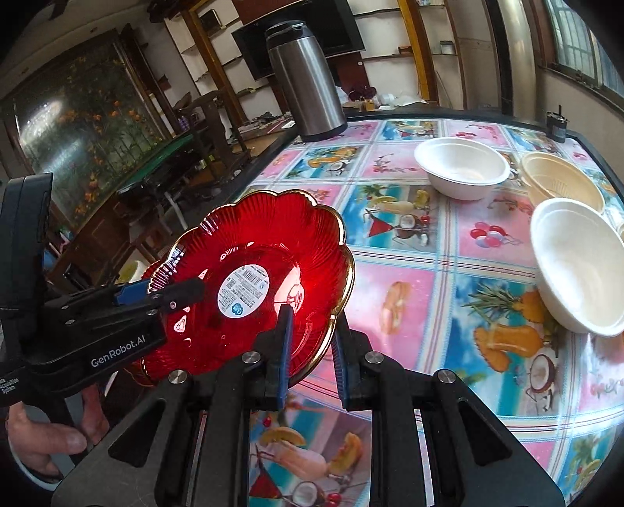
Camera distance of the white sticker?
Estimated at 6.3 inches.
Camera distance of the steel thermos jug?
Estimated at 16.9 inches.
Does the white sticker measure wider than 0.9 inches across? Answer yes or no.
yes
